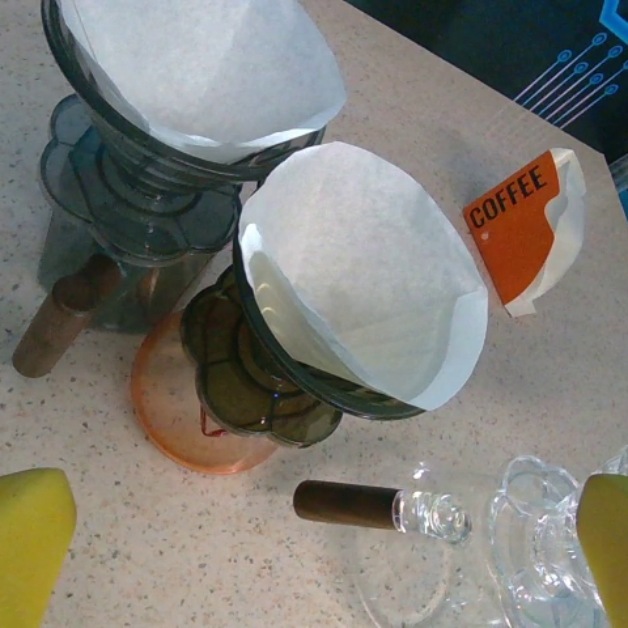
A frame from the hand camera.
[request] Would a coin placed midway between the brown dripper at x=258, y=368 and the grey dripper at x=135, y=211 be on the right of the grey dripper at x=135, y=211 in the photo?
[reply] Yes.
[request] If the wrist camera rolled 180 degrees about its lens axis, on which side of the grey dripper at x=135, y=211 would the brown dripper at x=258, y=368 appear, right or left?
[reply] Left.
